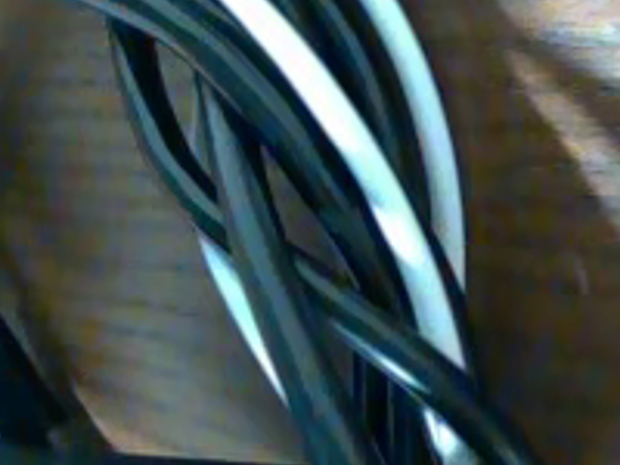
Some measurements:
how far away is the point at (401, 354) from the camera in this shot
8.7 centimetres.
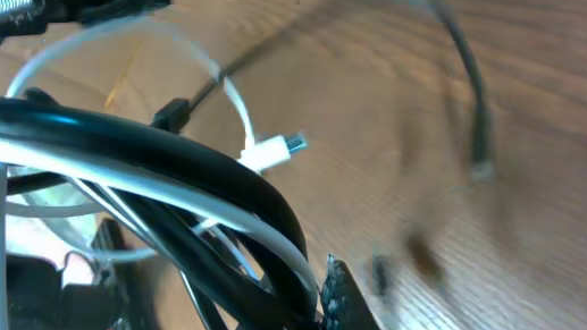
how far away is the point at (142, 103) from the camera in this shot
74.2 centimetres.
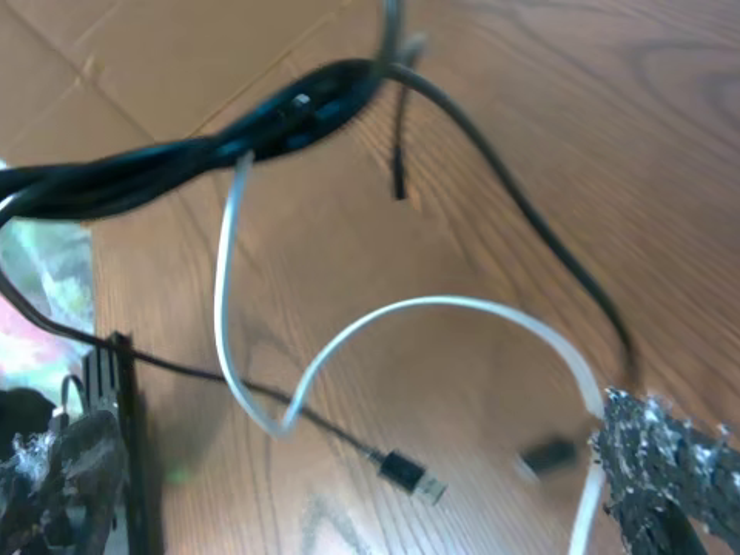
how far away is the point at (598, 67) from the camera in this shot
49.4 centimetres.
